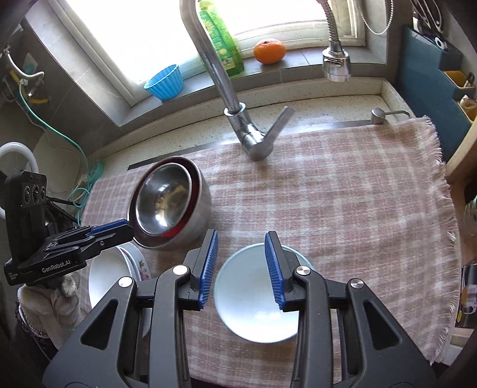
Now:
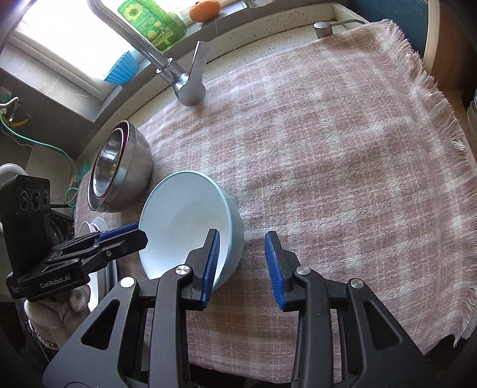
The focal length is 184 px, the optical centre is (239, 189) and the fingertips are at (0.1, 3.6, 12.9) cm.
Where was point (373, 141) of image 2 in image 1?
[398, 232]
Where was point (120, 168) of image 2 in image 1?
[192, 215]
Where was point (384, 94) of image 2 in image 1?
[412, 193]
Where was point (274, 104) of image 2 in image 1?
[335, 186]
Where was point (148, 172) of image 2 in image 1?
[207, 218]
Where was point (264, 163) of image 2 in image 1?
[324, 238]
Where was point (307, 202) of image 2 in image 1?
[349, 270]
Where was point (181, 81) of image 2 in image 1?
[250, 133]
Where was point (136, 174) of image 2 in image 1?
[201, 221]
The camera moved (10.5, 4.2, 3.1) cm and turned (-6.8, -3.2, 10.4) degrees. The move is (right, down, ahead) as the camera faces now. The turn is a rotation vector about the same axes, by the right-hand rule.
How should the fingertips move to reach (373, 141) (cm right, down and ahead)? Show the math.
Match in image 1: (398, 232)
Lens distortion: too large to triangulate
Depth: about 13.6 cm
Right of the camera: about 12.7 cm
Down from the camera: about -4.5 cm
From the fingertips = (right, down, depth) - fingertips = (12.7, -4.5, 13.6) - (0.1, 3.6, 12.9) = (12.6, -8.1, 0.7) cm
Between the fingers? no
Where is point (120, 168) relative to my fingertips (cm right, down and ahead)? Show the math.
Match in image 1: (192, 215)
Lens distortion: too large to triangulate
Depth: about 18.6 cm
Right of the camera: about -14.3 cm
Down from the camera: about -2.5 cm
From the fingertips = (right, down, depth) - fingertips = (-14.3, -2.5, 18.6) - (0.1, 3.6, 12.9) = (-14.4, -6.1, 5.7) cm
Between the fingers? no
